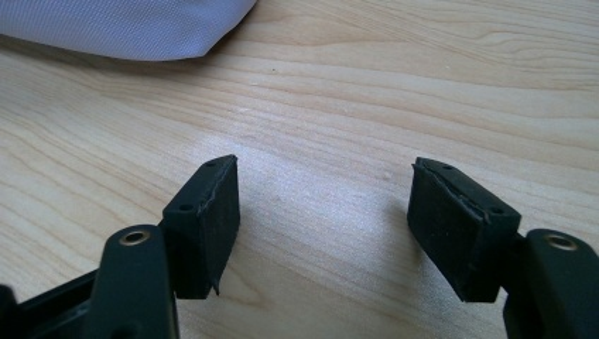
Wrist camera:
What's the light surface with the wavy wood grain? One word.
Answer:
Tabletop
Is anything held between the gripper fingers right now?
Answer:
No, the gap is empty.
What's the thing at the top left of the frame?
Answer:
It's a pale lavender-grey item with a fine woven texture, only partly in view.
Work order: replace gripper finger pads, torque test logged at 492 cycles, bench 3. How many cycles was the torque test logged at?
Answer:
The torque test was logged at 492 cycles.
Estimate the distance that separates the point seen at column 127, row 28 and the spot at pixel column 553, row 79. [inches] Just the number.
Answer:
7.1
